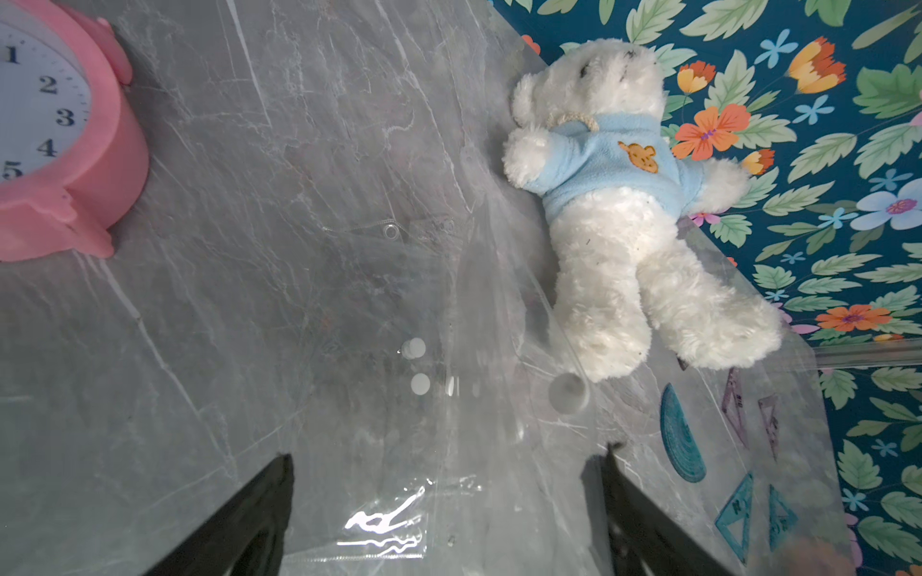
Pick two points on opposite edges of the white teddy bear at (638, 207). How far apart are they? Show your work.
Real size ~ 28.3 cm
Edges: (582, 45), (693, 365)
Size in the image = sqrt((693 - 582)**2 + (365 - 45)**2) = 339 px
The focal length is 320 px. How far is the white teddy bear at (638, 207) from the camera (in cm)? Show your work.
Depth = focal length * real size / size in the image = 320 * 28.3 / 339 = 26.7 cm
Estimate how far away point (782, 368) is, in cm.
56.0
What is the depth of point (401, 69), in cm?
28.3
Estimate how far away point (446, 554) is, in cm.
20.1
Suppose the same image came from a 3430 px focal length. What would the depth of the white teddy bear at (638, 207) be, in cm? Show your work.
Depth = focal length * real size / size in the image = 3430 * 28.3 / 339 = 286.3 cm
